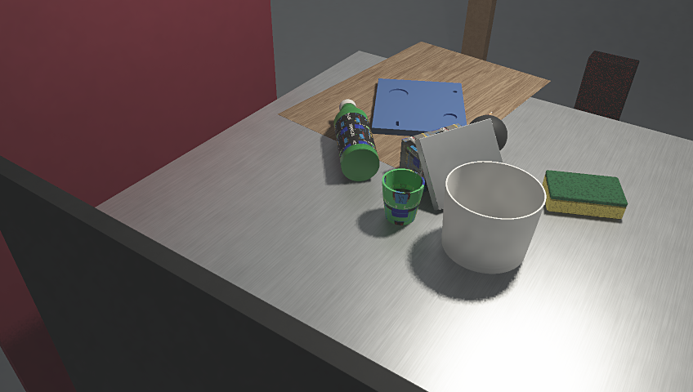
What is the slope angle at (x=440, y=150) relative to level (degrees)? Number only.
53
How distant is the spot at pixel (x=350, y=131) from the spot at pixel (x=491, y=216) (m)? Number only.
0.250
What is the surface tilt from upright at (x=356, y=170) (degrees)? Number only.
0
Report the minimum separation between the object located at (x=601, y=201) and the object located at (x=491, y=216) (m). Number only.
0.072
